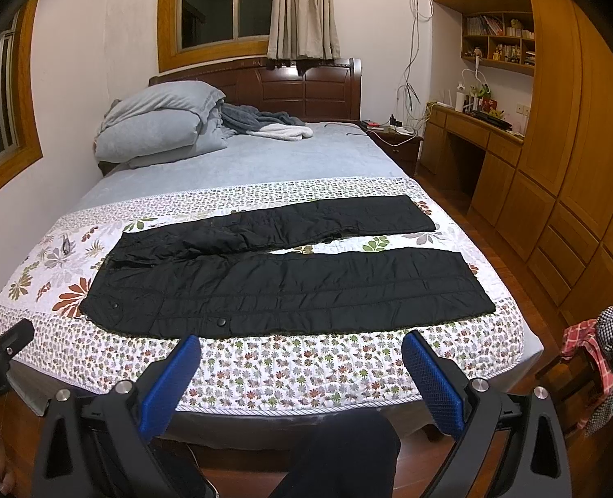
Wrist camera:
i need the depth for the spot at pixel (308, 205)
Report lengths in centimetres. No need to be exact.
76 cm.
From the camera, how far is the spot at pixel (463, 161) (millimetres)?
1951 mm.
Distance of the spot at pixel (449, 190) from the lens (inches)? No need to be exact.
83 in.
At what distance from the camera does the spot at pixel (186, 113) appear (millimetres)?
1112 mm.
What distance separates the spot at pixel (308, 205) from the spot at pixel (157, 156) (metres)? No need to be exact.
1.05 m.
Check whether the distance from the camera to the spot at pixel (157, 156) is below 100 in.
Yes.
